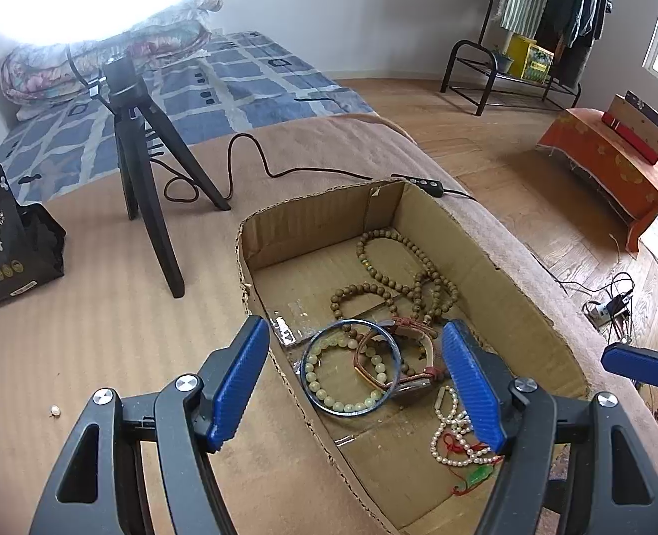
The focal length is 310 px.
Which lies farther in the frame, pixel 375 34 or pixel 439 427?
pixel 375 34

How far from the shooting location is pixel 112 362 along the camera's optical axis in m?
0.210

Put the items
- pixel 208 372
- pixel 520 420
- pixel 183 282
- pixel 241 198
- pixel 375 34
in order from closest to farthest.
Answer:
1. pixel 520 420
2. pixel 208 372
3. pixel 183 282
4. pixel 241 198
5. pixel 375 34

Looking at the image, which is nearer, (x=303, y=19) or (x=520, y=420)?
(x=520, y=420)

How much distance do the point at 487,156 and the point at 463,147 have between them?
11.7 cm

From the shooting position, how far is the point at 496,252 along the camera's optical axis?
326mm

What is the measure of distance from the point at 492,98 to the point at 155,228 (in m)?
2.209

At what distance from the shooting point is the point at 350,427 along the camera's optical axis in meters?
0.199

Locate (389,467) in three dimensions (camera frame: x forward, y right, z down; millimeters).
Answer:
(181, 40, 143)

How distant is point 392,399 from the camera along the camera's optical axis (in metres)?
0.212

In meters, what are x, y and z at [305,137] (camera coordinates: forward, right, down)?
(0.432, -0.037, -0.194)

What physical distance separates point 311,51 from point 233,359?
162.7 cm

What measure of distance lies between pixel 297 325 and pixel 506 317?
0.172 meters

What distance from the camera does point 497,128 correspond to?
1375 millimetres

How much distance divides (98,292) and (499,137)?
1.680 m

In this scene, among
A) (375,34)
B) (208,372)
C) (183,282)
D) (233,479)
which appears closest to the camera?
(208,372)

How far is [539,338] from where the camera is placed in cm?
19.4

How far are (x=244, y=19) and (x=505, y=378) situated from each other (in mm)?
1510

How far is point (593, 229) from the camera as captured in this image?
92.1cm

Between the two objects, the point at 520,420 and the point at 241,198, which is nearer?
the point at 520,420

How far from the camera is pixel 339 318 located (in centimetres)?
25.0

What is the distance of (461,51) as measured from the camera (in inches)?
56.49

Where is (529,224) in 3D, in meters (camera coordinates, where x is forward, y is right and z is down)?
(0.892, 0.694, -0.139)
